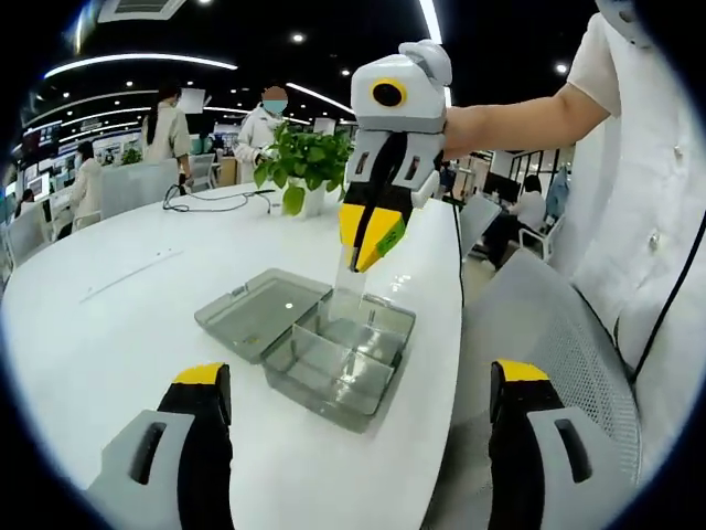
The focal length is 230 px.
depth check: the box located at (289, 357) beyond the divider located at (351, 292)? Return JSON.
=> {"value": true}
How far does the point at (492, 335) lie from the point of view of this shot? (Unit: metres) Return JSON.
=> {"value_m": 0.276}
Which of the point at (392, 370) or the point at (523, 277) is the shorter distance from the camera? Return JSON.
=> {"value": "point at (392, 370)"}
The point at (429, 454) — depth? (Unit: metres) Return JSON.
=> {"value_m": 0.156}
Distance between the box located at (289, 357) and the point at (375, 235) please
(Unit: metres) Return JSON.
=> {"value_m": 0.167}
